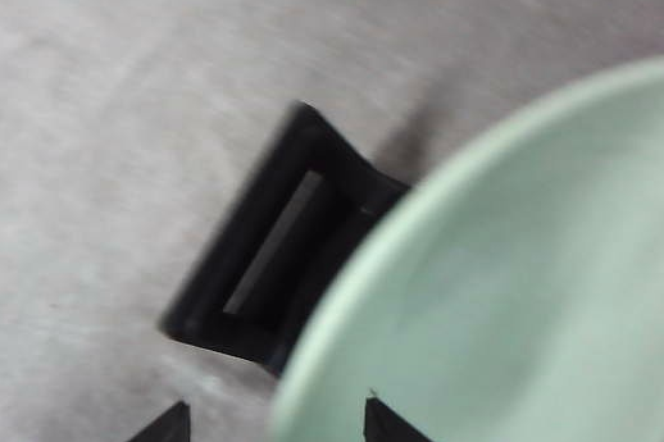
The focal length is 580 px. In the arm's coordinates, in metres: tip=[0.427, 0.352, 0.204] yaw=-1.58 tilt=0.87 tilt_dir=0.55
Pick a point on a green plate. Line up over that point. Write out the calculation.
Green plate: at (501, 309)
Where the gripper would land: (301, 424)
Error right in the picture ≈ 0.040 m
Error up in the picture ≈ 0.031 m
Picture right, in the arm's axes = (cos(yaw), sin(yaw)) = (cos(-1.58), sin(-1.58)) = (-0.009, -1.000)
Picture up, in the arm's axes = (-sin(yaw), cos(yaw)) = (1.000, -0.009)
Move = error right * picture right + error up * picture up = 0.040 * (-0.009, -1.000) + 0.031 * (1.000, -0.009) = (0.031, -0.040) m
New position = tip + move = (0.427, 0.352) + (0.031, -0.040) = (0.458, 0.312) m
Distance to move = sqrt(0.031^2 + (-0.040)^2) = 0.051 m
Lined up before the move (within 0.02 m)? 0.051 >= 0.02, so no
